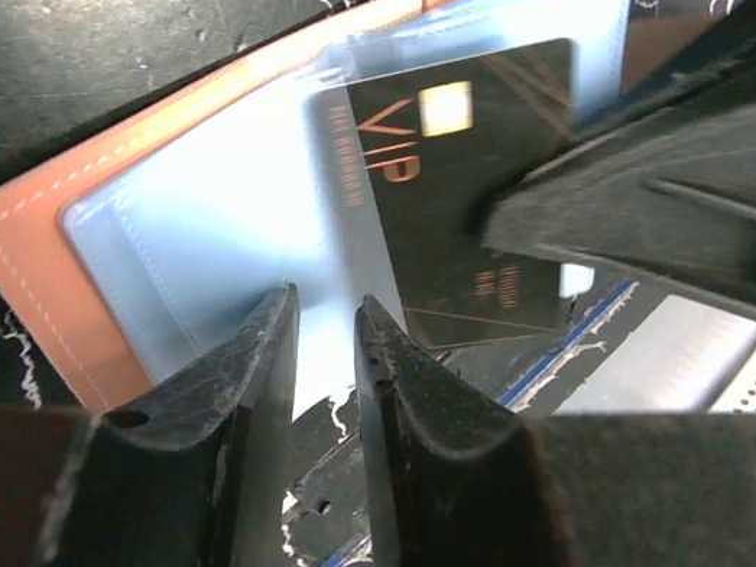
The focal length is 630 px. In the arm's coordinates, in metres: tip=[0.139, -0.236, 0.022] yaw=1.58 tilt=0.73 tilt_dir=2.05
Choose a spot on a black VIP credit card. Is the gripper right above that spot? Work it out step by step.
Black VIP credit card: at (461, 119)
Going straight down, the gripper lands at: (310, 292)
Gap right in the image ≈ 0.028 m
Gap up in the image ≈ 0.043 m
Image right, in the arm's axes = (cos(yaw), sin(yaw)) = (cos(1.58), sin(1.58)) = (-0.009, 1.000)
Image up, in the arm's axes = (-sin(yaw), cos(yaw)) = (-1.000, -0.009)
Move = gap right × image right + gap up × image up = 0.028 × (-0.009, 1.000) + 0.043 × (-1.000, -0.009) = (-0.043, 0.028) m
New position = tip + move = (0.139, -0.236) + (-0.043, 0.028) = (0.096, -0.208) m
Length of the move = √((-0.043)² + 0.028²) = 0.051 m
Lined up (within 0.02 m)? 0.051 ≥ 0.02, so no
